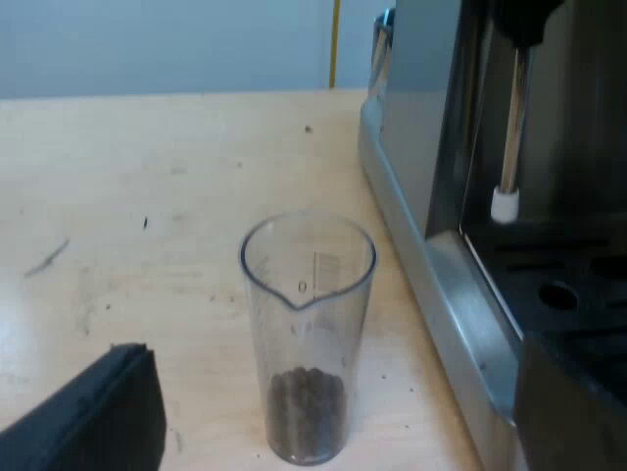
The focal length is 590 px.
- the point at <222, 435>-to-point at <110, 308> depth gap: 6.4 centimeters.
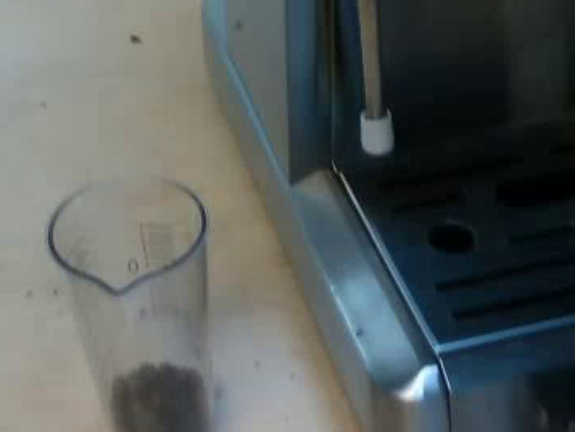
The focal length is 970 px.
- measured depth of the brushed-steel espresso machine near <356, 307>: 36.8 centimeters.
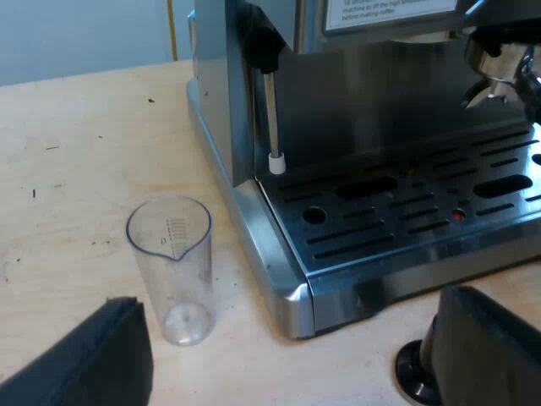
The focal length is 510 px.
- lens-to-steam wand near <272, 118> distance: 37.1 centimeters.
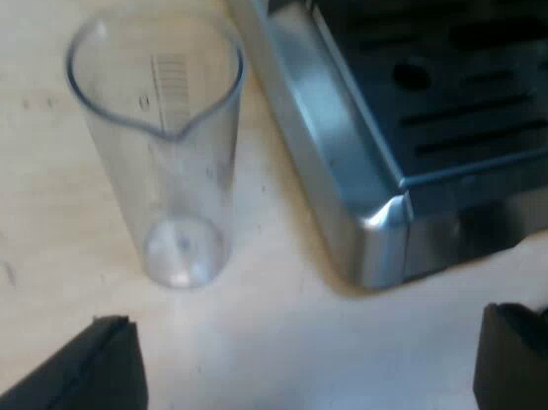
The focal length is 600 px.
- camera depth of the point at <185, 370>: 24.7 centimeters.
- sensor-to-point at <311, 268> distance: 27.6 centimeters.
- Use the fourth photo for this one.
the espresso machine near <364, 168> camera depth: 24.0 centimeters.
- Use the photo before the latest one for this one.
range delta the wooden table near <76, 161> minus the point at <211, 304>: 15.2 centimeters.
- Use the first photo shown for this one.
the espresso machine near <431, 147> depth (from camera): 31.2 centimeters.
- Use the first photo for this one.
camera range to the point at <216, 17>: 91.0 centimeters.
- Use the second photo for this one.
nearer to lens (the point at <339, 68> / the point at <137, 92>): The point at <339, 68>.
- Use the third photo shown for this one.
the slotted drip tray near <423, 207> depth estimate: 41.4 centimeters.
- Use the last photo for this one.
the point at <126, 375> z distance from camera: 11.0 centimeters.
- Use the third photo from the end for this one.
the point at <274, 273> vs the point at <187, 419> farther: The point at <274, 273>.
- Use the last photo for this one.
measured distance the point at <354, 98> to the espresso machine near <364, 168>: 3.6 centimeters.
